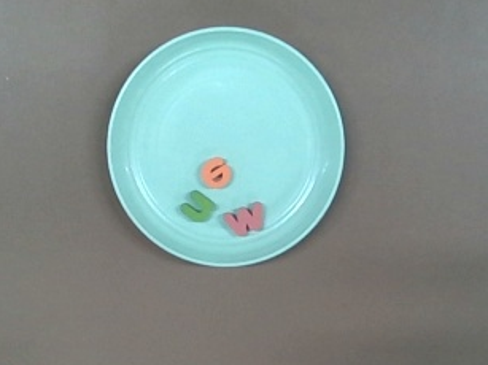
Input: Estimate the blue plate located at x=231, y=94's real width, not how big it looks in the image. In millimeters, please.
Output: 198 millimetres
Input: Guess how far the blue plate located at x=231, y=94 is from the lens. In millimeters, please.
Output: 524 millimetres
